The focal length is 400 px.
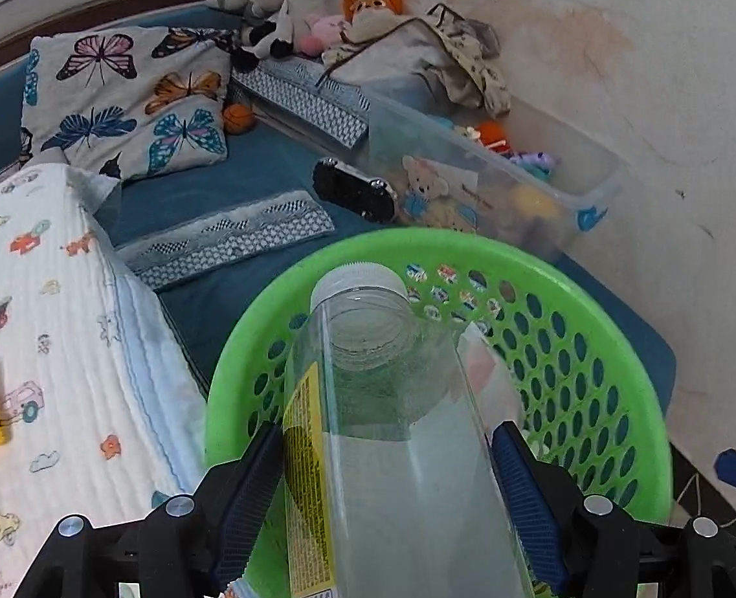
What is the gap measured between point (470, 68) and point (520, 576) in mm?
807

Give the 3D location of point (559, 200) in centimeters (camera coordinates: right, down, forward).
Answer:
(24.9, -13.3, 47.0)

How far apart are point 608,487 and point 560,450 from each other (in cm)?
6.5

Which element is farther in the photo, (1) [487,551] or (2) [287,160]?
(2) [287,160]

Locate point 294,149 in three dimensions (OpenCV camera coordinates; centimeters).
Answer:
(-18.5, -37.3, 93.7)

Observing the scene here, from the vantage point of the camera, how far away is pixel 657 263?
25.20 inches

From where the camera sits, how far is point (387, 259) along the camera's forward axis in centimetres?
26.0

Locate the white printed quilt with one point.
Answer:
(63, 340)

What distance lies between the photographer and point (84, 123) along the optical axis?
710mm

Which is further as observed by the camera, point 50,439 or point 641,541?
point 50,439

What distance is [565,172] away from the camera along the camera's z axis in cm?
70.7

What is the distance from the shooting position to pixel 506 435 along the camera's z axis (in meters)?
0.100

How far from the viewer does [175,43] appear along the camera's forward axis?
0.805 m

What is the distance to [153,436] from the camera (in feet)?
0.525

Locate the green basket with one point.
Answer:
[613,340]

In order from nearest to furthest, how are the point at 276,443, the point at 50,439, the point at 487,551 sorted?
the point at 487,551
the point at 276,443
the point at 50,439

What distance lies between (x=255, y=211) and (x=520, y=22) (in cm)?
66.3

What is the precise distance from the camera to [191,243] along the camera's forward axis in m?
0.681

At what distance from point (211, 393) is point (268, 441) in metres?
0.078

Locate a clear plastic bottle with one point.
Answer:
[386, 469]
